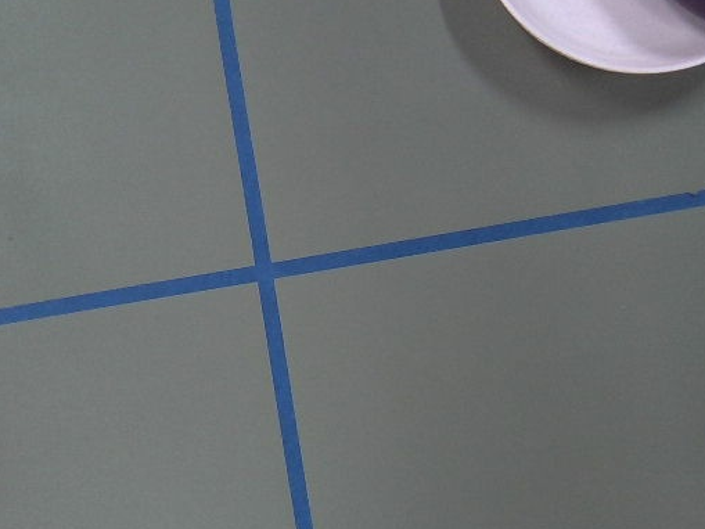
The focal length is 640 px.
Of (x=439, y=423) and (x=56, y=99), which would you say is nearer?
(x=439, y=423)

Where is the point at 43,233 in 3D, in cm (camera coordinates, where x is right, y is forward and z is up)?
(-19.2, 40.7, 1.9)

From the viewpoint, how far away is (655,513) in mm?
376

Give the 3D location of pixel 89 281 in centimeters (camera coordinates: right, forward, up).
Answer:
(-16.3, 40.3, -1.1)

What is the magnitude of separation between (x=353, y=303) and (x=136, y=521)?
0.614 feet

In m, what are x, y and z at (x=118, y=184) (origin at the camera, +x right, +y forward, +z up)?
(-0.146, 0.407, 0.049)

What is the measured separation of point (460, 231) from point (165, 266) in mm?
184

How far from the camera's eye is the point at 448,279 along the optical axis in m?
0.394

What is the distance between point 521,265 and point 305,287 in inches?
5.26

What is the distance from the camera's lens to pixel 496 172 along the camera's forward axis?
39.8 cm

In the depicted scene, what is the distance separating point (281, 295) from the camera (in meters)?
0.397

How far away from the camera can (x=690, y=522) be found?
37.5 centimetres

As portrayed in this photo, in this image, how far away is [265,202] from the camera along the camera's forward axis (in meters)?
0.403

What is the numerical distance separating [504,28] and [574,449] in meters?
0.263

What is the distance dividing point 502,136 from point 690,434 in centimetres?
21.5

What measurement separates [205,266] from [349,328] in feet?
0.319

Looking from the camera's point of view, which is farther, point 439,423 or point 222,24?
point 222,24

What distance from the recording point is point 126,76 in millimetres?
413

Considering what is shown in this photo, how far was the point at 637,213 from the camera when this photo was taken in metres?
0.393

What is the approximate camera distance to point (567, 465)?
0.381m
